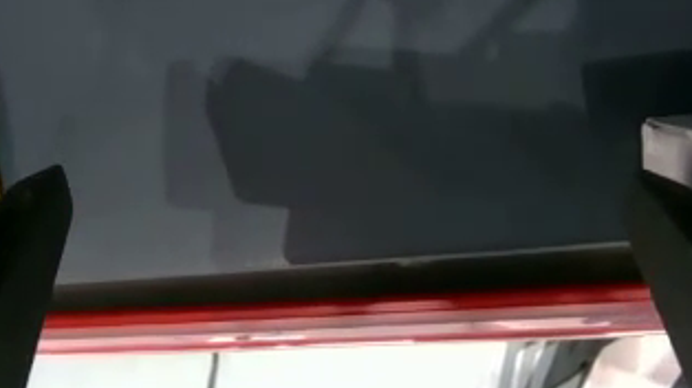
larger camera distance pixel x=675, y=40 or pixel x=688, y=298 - Pixel x=675, y=40.
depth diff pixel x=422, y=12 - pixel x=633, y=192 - 3.0 centimeters.
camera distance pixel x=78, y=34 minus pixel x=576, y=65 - 2.6 centimeters.
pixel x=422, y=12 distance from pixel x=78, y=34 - 8.9 centimeters.
